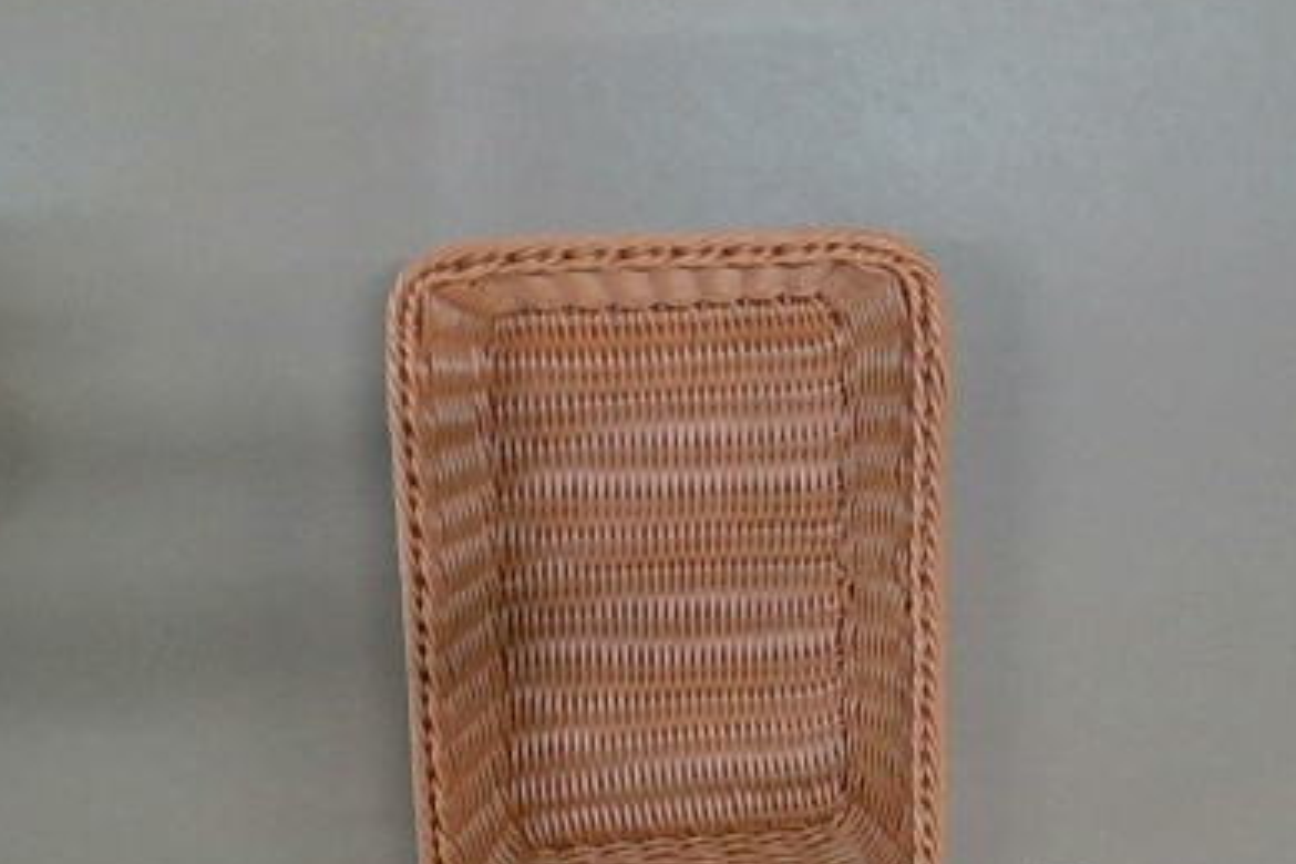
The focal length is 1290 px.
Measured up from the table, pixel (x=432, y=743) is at 4.1 cm.
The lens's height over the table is 61.5 cm.
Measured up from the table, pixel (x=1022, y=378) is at 0.0 cm.
